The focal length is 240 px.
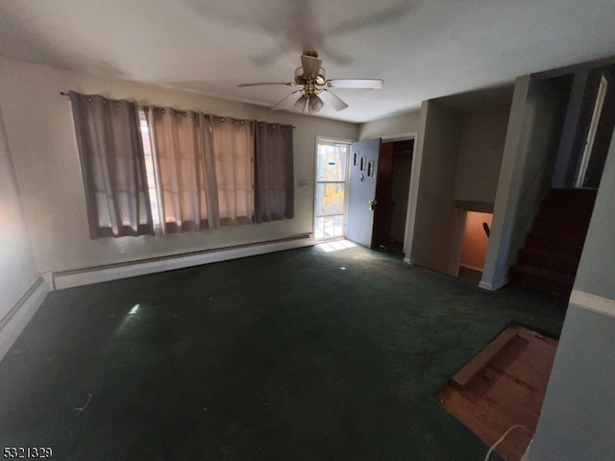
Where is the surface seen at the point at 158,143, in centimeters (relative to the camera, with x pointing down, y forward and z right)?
(-111, 304, -191)

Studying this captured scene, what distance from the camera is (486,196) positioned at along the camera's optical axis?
3.82 m

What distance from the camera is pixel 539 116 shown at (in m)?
2.77

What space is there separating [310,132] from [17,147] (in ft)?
12.2

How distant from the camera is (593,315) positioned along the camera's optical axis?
95 cm

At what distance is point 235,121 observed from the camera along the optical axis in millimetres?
3506

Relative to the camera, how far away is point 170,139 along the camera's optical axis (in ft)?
10.2

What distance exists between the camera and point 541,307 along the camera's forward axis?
102 inches

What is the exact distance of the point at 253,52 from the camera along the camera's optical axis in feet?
6.91

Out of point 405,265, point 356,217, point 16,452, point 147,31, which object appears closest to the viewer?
point 16,452

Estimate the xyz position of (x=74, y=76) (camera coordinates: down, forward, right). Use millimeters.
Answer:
(-1677, 2584, -2533)

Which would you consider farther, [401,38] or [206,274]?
[206,274]

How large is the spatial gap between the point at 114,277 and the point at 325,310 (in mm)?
2743

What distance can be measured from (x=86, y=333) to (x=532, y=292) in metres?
4.80

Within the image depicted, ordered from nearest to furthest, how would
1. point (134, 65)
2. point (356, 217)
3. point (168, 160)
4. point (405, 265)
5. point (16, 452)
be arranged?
1. point (16, 452)
2. point (134, 65)
3. point (168, 160)
4. point (405, 265)
5. point (356, 217)

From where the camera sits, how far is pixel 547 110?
286cm

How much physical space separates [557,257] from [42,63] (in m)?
6.20

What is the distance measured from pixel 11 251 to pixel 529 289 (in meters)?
5.62

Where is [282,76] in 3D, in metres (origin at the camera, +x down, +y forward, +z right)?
(-1.70, 2.61, -0.28)

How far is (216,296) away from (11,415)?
1.55 meters

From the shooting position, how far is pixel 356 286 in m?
3.03

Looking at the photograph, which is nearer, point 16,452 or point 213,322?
point 16,452

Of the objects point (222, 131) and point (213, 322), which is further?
point (222, 131)
